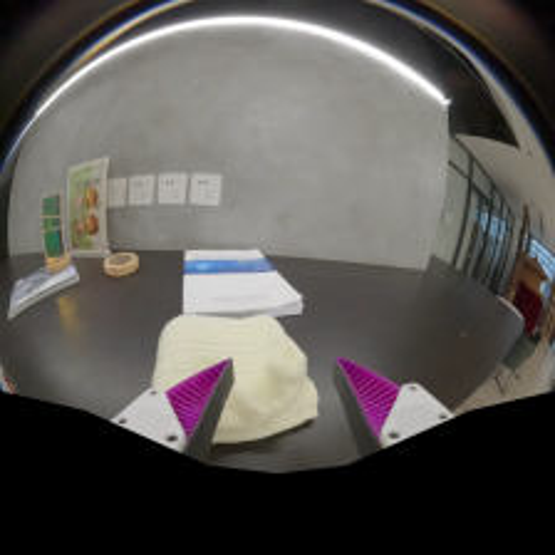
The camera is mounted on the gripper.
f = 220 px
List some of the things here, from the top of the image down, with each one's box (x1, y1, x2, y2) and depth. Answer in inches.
white wall socket: [191, 173, 223, 206]; 21.6 in
white wall socket: [159, 173, 188, 206]; 20.7 in
white wall socket: [129, 176, 156, 206]; 19.7 in
white wall socket: [107, 178, 126, 208]; 18.8 in
white wall socket: [441, 208, 453, 225]; 117.6 in
white booklet: [183, 250, 305, 317]; 17.0 in
tape roll: [104, 253, 139, 278]; 18.3 in
cream cloth: [154, 315, 317, 444]; 7.2 in

